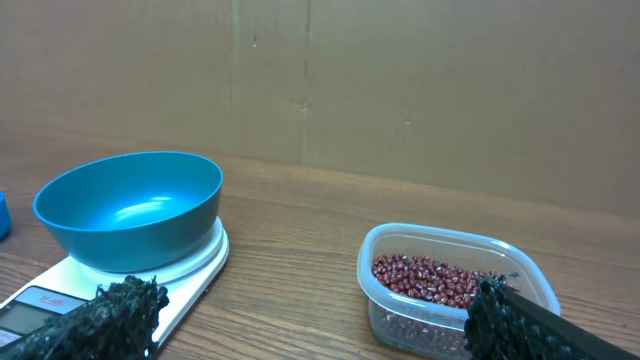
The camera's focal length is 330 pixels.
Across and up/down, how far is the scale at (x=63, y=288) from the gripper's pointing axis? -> The gripper should go 23.9 centimeters left and 14.8 centimeters down.
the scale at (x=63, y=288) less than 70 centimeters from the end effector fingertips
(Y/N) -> Y.
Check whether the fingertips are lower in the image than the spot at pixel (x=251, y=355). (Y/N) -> N.
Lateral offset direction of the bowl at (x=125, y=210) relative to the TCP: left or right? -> Left, judging by the image.
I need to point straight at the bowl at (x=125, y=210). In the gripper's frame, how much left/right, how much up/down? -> To line the gripper up with the bowl at (x=125, y=210) in its own frame, it should move 22.9 centimeters left and 12.3 centimeters down.
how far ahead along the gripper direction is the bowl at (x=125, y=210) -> 25.8 centimeters in the pointing direction.
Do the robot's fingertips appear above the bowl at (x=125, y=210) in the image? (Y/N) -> N.
